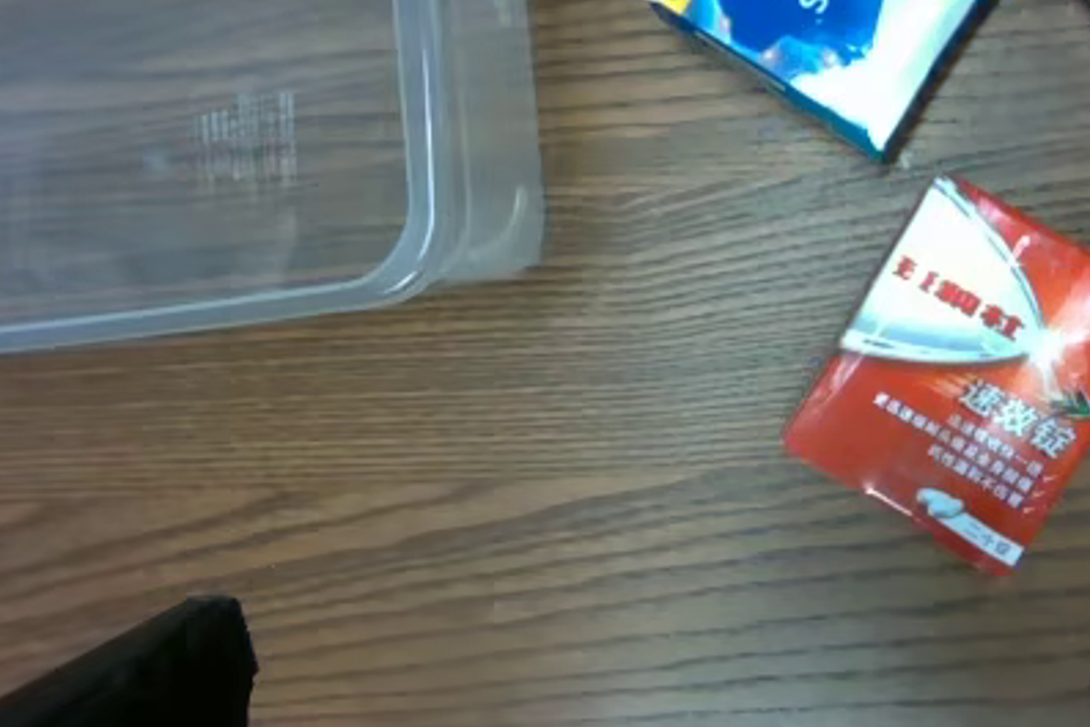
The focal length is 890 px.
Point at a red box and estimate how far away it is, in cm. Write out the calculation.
Pixel: (1003, 336)
Edge pixels: (893, 508), (1061, 238)
Size in the image = sqrt((1061 - 893)**2 + (508 - 238)**2) = 318 px
Actual size ~ 8.3 cm
Distance = focal length * actual size / size in the image = 890 * 8.3 / 318 = 23.2 cm
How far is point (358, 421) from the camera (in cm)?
31.3
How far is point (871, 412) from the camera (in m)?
0.242
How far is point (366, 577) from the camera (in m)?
0.313
